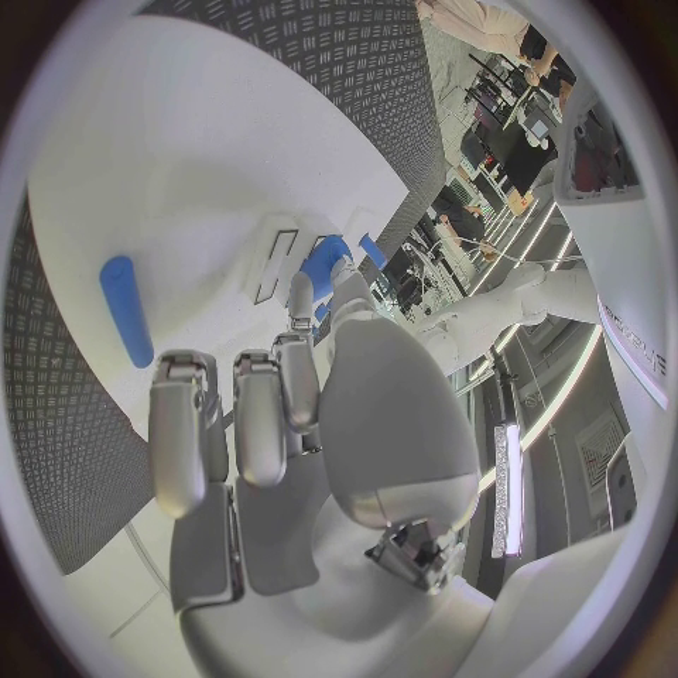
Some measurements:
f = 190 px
The actual distance between the spot at pixel <194, 216> and the spot at pixel <298, 150> is close to sixty millimetres.
Of the spot at pixel <399, 144> and the spot at pixel <298, 150>, the one with the larger depth is the spot at pixel <399, 144>.
In the comparison between the spot at pixel <278, 257> and the spot at pixel <194, 216>, the closer to the camera is the spot at pixel <194, 216>.
Along the camera's viewing axis, the spot at pixel <209, 297> is one hundred five millimetres out.
Seen from the camera, the spot at pixel <353, 239> lies at a depth of two hundred twenty-two millimetres.
